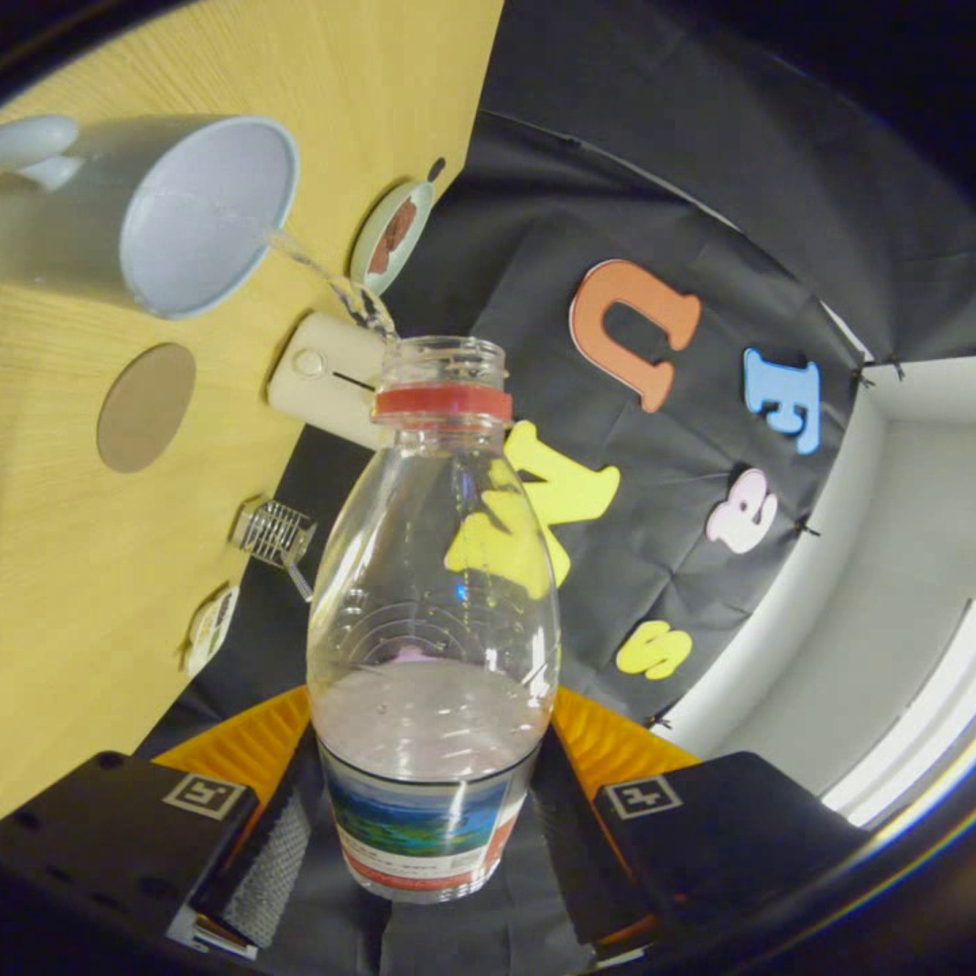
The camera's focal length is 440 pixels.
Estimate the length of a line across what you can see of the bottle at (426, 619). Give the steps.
Actual size ≈ 5.7 cm
Edge pixels: (309, 619), (557, 619)
Apparent size = 557 - 309 = 248 px
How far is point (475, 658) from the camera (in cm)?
8.6
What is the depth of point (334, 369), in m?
0.45
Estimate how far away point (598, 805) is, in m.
0.06
